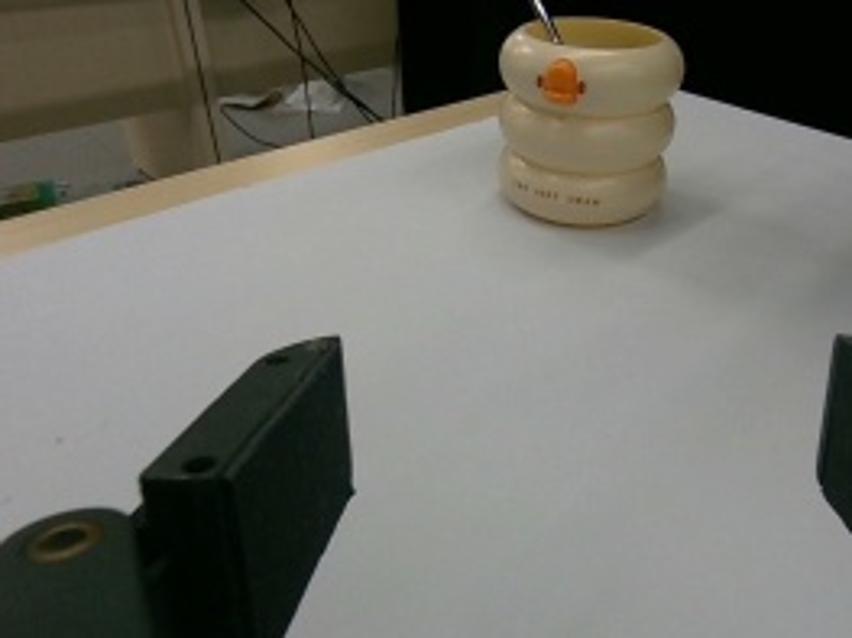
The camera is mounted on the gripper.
width across the cup @ (x=584, y=111) ... 96 mm
the cup @ (x=584, y=111) depth value ... 368 mm
